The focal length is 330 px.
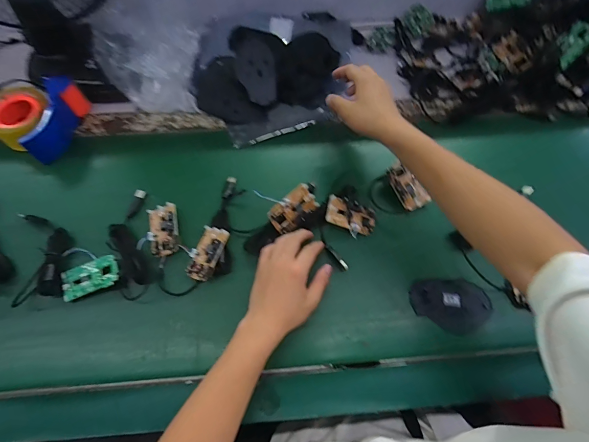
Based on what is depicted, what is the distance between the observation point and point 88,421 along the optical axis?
40.5 cm

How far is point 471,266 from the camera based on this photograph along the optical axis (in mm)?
483

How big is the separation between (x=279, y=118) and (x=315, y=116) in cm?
6.7

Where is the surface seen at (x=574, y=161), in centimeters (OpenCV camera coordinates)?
(49.5, -10.4, 59.1)

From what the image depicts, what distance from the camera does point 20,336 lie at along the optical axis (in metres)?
0.471

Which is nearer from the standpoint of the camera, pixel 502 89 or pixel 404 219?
pixel 404 219

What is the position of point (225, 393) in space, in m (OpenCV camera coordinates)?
(-0.082, 0.204, 0.389)

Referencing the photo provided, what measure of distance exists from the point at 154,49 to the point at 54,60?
0.823 ft

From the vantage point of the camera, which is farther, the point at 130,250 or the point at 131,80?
the point at 131,80

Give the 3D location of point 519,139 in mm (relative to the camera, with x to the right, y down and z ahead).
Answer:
(417, -151, 621)

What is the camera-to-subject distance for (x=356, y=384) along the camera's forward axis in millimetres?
434

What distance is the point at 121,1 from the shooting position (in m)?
0.576

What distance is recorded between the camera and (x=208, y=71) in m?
0.630

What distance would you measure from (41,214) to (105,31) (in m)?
0.333

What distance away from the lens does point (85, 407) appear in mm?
416

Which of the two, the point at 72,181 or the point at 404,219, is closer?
the point at 404,219

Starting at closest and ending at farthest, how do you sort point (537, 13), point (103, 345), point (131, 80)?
point (103, 345) < point (131, 80) < point (537, 13)

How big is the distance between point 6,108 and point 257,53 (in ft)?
1.423

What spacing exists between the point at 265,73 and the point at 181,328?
453 millimetres

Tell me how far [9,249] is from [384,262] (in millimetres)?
571

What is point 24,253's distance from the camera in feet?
1.662

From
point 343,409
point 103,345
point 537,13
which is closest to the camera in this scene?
point 343,409

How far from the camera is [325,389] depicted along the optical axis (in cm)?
43.0
